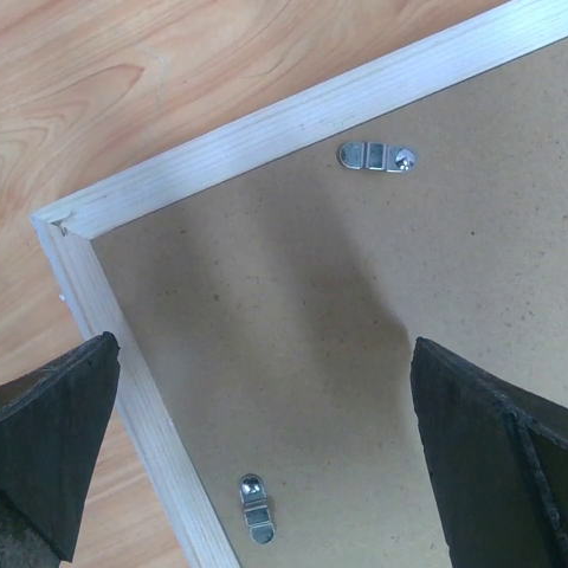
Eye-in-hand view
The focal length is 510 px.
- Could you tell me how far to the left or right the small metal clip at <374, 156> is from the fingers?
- Right by 3.3 centimeters.
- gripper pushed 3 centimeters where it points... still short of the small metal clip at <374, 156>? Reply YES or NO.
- YES.
